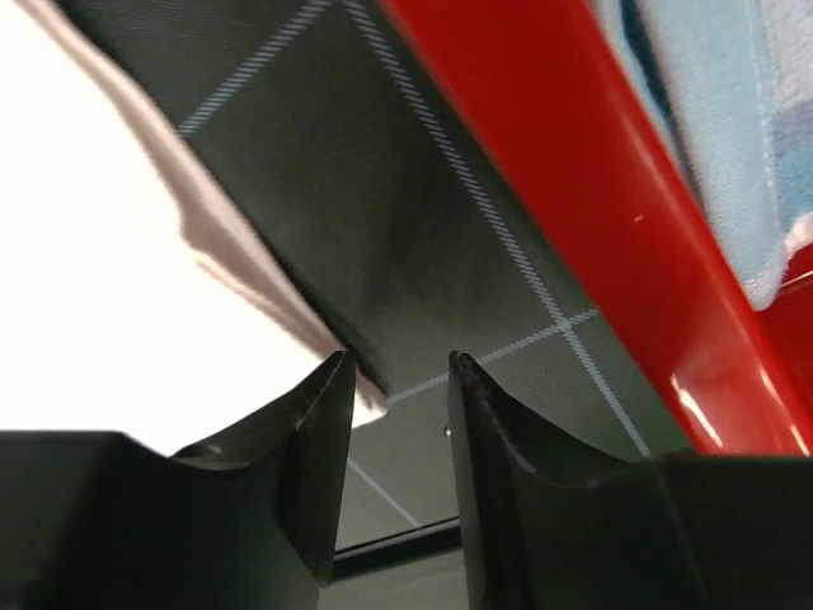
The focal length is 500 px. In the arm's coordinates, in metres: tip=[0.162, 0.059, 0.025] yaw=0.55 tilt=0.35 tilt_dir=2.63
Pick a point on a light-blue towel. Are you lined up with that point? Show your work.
Light-blue towel: at (724, 103)
Going straight down, the gripper lands at: (409, 332)
Offset right in the picture ≈ 0.059 m
Offset up in the picture ≈ 0.080 m
Picture right, in the arm's axes = (cos(yaw), sin(yaw)) = (cos(0.55), sin(0.55)) = (0.853, 0.523)
Picture up, in the arm's axes = (-sin(yaw), cos(yaw)) = (-0.523, 0.853)
Move = offset right × picture right + offset up × picture up = 0.059 × (0.853, 0.523) + 0.080 × (-0.523, 0.853) = (0.008, 0.099) m
Target = tip + move = (0.162, 0.059) + (0.008, 0.099) = (0.170, 0.158) m
Distance to move = √(0.008² + 0.099²) = 0.099 m
Lined up (within 0.02 m)? 0.099 ≥ 0.02, so no
